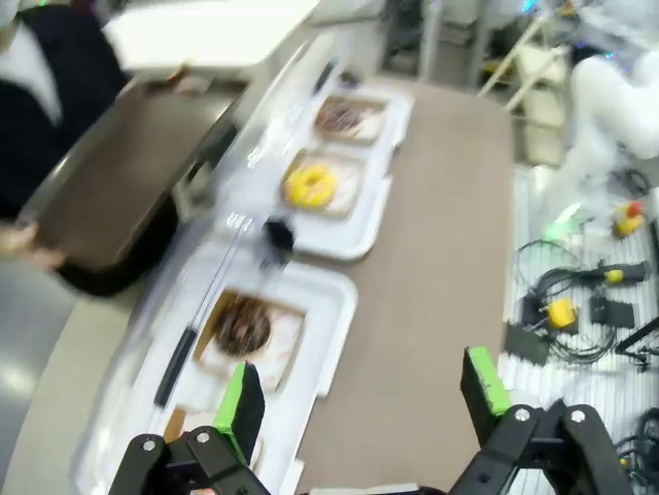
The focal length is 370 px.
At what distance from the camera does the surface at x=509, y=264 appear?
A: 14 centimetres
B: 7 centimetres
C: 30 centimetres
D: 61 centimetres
D
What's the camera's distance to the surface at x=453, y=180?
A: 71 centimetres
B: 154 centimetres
A
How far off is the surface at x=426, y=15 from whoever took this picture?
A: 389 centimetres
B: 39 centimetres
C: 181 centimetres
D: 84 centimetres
C
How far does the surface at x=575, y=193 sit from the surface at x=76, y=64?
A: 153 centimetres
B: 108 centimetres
B
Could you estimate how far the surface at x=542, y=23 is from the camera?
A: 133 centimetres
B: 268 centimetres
A
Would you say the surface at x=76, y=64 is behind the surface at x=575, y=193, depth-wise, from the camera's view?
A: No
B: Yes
A
